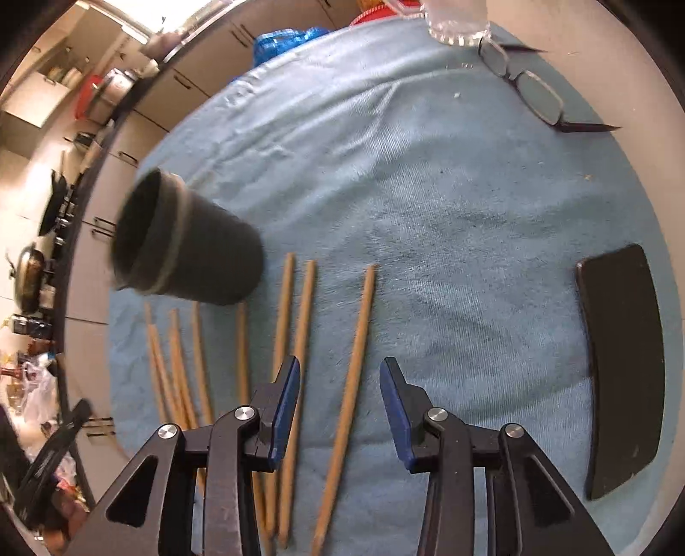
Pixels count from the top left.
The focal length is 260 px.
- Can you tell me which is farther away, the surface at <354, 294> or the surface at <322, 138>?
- The surface at <322, 138>
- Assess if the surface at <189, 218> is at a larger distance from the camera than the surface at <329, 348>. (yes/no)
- No
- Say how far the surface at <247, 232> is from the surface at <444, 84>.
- 21.6 cm
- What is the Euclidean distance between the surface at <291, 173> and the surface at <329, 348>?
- 14.8 cm
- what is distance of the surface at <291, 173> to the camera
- 20.5 cm
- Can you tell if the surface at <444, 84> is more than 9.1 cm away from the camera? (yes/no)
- Yes
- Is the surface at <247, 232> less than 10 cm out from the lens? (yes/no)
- No
